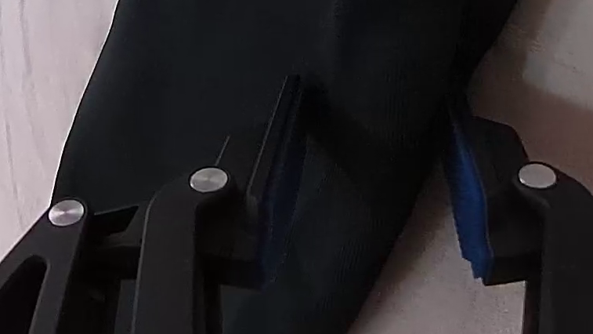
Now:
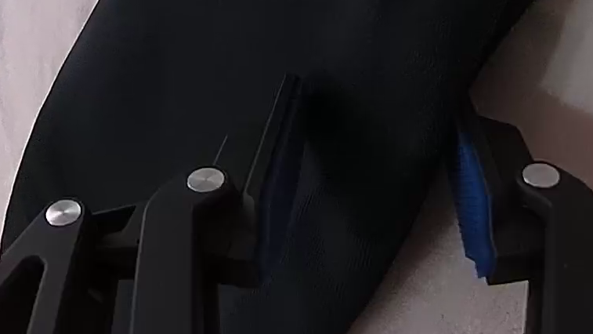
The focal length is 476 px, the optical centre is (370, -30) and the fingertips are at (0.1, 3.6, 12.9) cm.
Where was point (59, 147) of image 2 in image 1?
[86, 170]
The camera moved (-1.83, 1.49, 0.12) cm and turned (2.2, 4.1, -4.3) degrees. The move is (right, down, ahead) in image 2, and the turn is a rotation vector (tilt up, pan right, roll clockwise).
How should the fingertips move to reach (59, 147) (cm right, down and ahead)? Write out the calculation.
Same point in image 1: (86, 170)
Lens distortion: too large to triangulate
Depth by eye ≈ 16.6 cm
Right of the camera ≈ -13.6 cm
Down from the camera ≈ 7.8 cm
From the fingertips = (right, down, depth) - fingertips = (-13.6, 7.8, 16.6) - (0.1, 3.6, 12.9) = (-13.7, 4.2, 3.7) cm
Would the fingertips close on that exact spot? no
